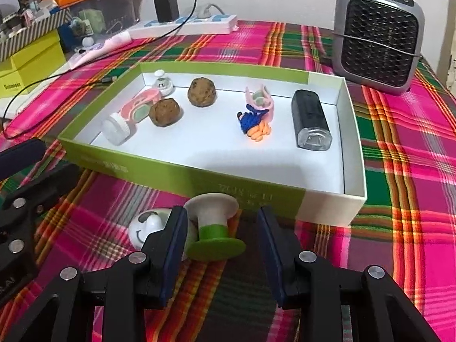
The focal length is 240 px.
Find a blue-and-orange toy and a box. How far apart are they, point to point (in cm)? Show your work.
Blue-and-orange toy: pixel (256, 129), depth: about 19.4 cm
Box: pixel (205, 153), depth: about 19.6 cm
Gap in the image plane: about 4.7 cm
Depth gap = 19.6 - 19.4 = 0.2 cm
Total distance = sqrt(gap in the image plane^2 + depth gap^2) = sqrt(4.7^2 + 0.2^2) = 4.7 cm
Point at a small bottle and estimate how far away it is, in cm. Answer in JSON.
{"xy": [162, 82], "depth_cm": 25.3}
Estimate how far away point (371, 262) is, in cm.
11.6
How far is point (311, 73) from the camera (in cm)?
21.2
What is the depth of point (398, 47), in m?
0.194
